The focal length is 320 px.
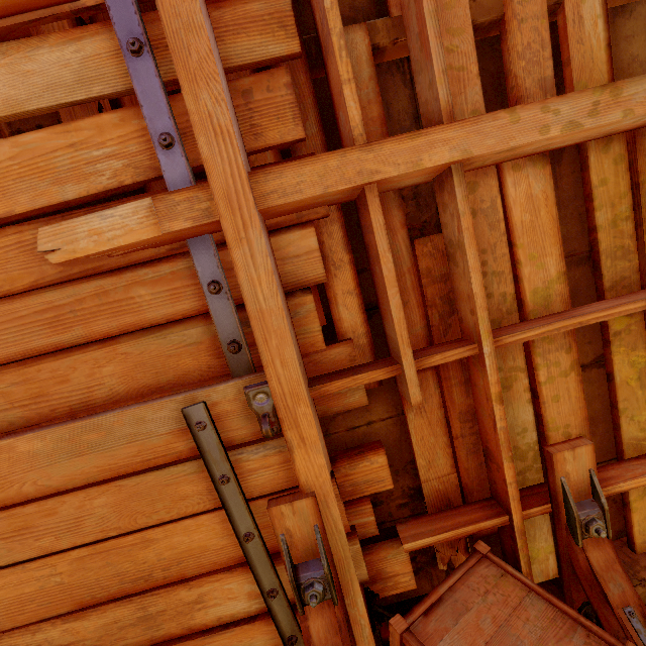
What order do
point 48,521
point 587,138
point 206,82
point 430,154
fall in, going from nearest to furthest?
point 206,82 → point 430,154 → point 48,521 → point 587,138

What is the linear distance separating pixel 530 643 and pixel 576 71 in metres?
2.30

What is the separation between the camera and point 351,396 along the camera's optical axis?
157 centimetres

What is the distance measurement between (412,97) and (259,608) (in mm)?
2419

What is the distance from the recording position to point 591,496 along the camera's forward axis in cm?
151

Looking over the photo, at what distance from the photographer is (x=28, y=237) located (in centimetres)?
138

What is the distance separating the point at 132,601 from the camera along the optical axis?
1.36 metres

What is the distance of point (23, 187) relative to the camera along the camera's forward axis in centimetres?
134

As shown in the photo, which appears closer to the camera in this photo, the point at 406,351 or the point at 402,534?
the point at 406,351

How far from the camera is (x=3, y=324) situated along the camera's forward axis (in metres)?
1.42

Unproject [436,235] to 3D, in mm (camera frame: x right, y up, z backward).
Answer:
(537, 413, -1528)

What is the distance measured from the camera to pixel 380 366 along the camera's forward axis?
1.44m

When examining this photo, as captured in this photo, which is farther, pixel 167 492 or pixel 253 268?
pixel 167 492

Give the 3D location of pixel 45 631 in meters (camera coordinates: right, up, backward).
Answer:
(-1.16, -1.29, -1.35)

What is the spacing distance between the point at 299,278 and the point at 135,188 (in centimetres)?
82

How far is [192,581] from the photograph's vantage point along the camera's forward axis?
136 centimetres

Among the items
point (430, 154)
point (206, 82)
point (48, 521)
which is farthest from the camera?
point (48, 521)

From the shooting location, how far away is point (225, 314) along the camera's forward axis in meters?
1.45

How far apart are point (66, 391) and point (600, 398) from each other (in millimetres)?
2778

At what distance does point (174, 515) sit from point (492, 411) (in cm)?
143

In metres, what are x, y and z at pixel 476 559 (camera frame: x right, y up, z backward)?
(0.67, -1.03, -1.41)

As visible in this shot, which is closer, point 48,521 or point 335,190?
point 335,190

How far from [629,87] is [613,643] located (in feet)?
6.43
